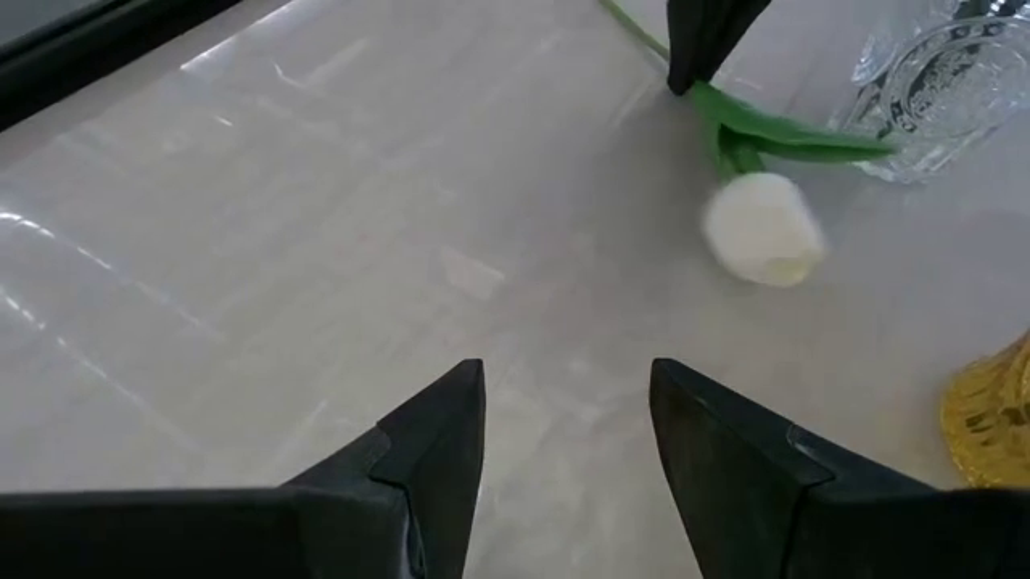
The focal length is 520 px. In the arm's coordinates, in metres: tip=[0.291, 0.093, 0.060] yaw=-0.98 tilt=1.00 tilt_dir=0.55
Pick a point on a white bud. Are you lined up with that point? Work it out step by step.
White bud: pixel (765, 230)
Where the gripper would land if it went straight down: (543, 479)
Offset right in the image ~ 0.086 m
Offset up in the image ~ 0.087 m
Image right, in the arm's axes = (cos(yaw), sin(yaw)) = (cos(-0.98), sin(-0.98)) = (0.557, -0.830)
Image up, in the arm's axes = (-sin(yaw), cos(yaw)) = (0.830, 0.557)
Move = offset right * image right + offset up * image up = 0.086 * (0.557, -0.830) + 0.087 * (0.830, 0.557) = (0.120, -0.023) m
New position = tip + move = (0.291, 0.093) + (0.120, -0.023) = (0.411, 0.070) m
Distance to move = sqrt(0.120**2 + (-0.023)**2) = 0.122 m
Lined up (within 0.02 m)? 0.122 >= 0.02, so no
